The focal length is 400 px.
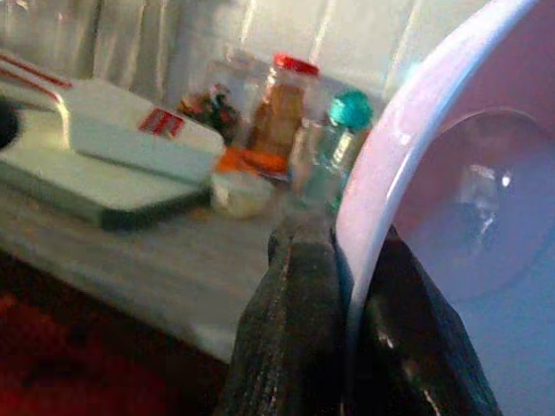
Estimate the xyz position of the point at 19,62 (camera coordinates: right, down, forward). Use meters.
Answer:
(-0.343, -0.194, 0.546)

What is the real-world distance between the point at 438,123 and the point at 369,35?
0.912 metres

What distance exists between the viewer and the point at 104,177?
477 mm

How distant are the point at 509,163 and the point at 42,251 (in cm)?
34.3

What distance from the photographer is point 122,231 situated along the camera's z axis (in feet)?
1.325

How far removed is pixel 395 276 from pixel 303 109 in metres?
0.832

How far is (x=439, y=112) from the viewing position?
0.059 metres

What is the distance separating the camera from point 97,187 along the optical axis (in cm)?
43.9

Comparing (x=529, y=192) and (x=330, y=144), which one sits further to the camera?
(x=330, y=144)

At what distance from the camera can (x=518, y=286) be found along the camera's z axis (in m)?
0.144

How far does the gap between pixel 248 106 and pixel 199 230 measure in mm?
505

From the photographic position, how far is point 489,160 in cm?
12.7

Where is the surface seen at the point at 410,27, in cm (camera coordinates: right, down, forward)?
(28.5, -38.7, 84.5)

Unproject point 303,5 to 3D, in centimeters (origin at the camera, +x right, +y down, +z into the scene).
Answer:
(5.9, -46.0, 90.7)

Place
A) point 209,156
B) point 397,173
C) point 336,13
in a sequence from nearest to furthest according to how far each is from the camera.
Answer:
point 397,173
point 209,156
point 336,13

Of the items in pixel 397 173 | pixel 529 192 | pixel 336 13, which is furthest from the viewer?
pixel 336 13

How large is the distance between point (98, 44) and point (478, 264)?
110.4 cm

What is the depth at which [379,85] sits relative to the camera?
35.00 inches

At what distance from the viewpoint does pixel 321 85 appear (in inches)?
36.61

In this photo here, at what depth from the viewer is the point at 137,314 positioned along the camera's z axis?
0.990ft

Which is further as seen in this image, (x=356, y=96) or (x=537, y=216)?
(x=356, y=96)

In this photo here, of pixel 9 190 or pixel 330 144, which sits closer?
pixel 9 190

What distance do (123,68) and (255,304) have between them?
3.527 ft
